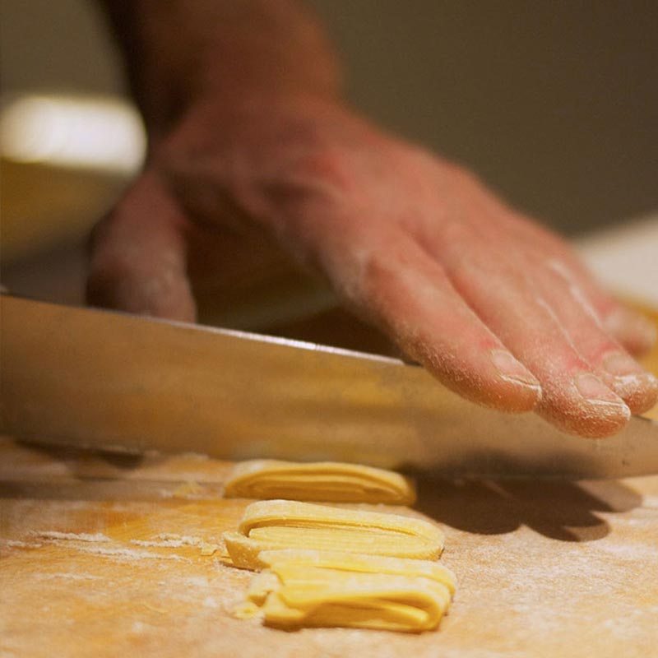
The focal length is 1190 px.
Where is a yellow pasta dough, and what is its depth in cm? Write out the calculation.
Position in the image: (329, 533)
Endpoints: (225, 533), (442, 535)
Apparent size = sqrt((442 - 225)**2 + (535 - 533)**2) = 217 px
Real size ~ 5.4 cm
Distance = focal length * real size / apparent size = 1190 * 5.4 / 217 = 29.6 cm
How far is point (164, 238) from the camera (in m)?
0.379
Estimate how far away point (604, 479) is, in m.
0.338
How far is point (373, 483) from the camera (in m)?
0.322
